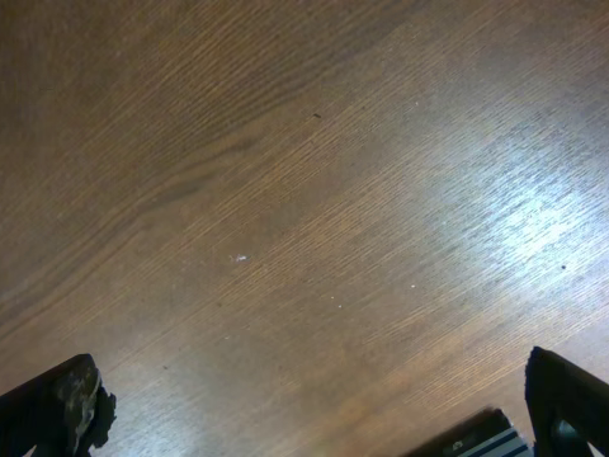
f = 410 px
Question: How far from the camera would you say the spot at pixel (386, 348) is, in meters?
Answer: 0.343

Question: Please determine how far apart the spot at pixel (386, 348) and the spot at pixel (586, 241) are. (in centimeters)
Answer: 17.5

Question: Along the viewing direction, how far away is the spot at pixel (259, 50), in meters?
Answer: 0.258

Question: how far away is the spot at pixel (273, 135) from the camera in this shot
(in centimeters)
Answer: 27.7

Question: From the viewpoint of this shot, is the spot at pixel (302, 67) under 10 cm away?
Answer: no

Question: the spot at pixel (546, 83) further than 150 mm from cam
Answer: yes

